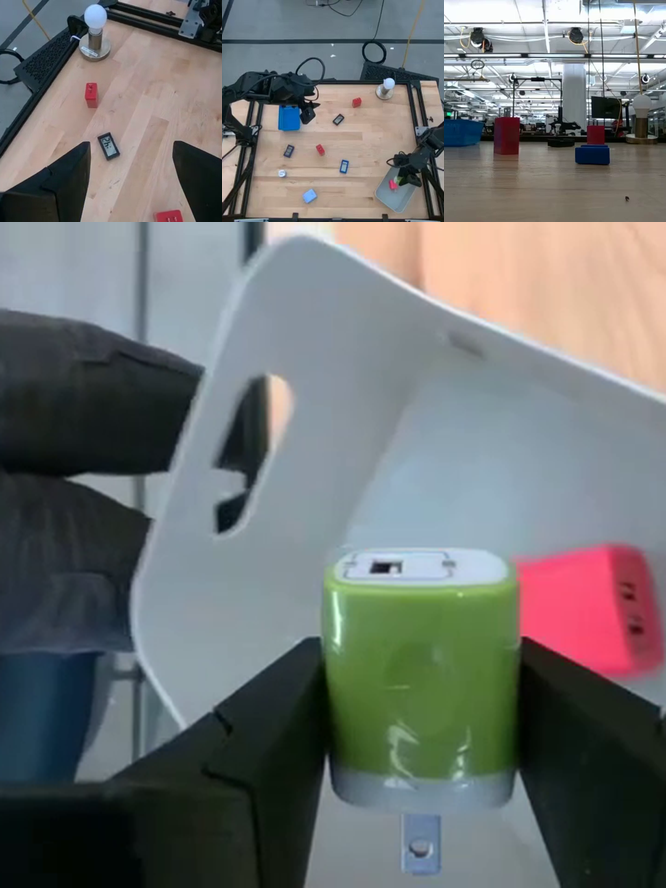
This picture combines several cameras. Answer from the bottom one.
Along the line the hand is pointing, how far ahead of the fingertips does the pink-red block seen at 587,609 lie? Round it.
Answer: 3 cm
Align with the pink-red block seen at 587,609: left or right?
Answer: Right
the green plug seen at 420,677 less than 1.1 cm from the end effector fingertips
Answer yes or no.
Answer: No
